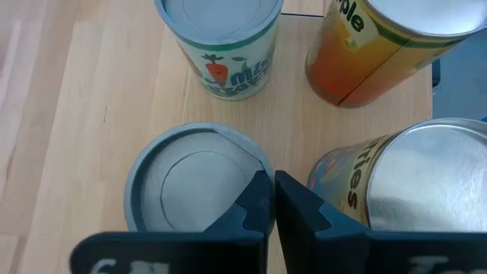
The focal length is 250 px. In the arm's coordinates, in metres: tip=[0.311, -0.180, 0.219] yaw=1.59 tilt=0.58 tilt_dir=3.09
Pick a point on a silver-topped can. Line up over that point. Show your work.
Silver-topped can: at (224, 30)
Where the gripper would land: (246, 191)
Gap right in the image ≈ -0.022 m
Gap up in the image ≈ 0.074 m
Image right, in the arm's axes = (cos(yaw), sin(yaw)) = (cos(1.59), sin(1.59)) = (-0.019, 1.000)
Image up, in the arm's axes = (-sin(yaw), cos(yaw)) = (-1.000, -0.019)
Move = gap right × image right + gap up × image up = -0.022 × (-0.019, 1.000) + 0.074 × (-1.000, -0.019) = (-0.074, -0.023) m
Target = tip + move = (0.311, -0.180) + (-0.074, -0.023) = (0.237, -0.203) m
Distance to move = √((-0.074)² + (-0.023)²) = 0.077 m
Lined up to begin with (within 0.02 m)? 0.077 ≥ 0.02, so no
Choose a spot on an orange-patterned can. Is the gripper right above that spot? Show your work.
Orange-patterned can: at (383, 37)
Where the gripper would land: (246, 191)
Gap right in the image ≈ 0.051 m
Gap up in the image ≈ 0.064 m
Image right, in the arm's axes = (cos(yaw), sin(yaw)) = (cos(1.59), sin(1.59)) = (-0.019, 1.000)
Image up, in the arm's axes = (-sin(yaw), cos(yaw)) = (-1.000, -0.019)
Move = gap right × image right + gap up × image up = 0.051 × (-0.019, 1.000) + 0.064 × (-1.000, -0.019) = (-0.065, 0.050) m
Target = tip + move = (0.311, -0.180) + (-0.065, 0.050) = (0.246, -0.130) m
Distance to move = √((-0.065)² + 0.050²) = 0.082 m
Lined up (within 0.02 m)? 0.082 ≥ 0.02, so no
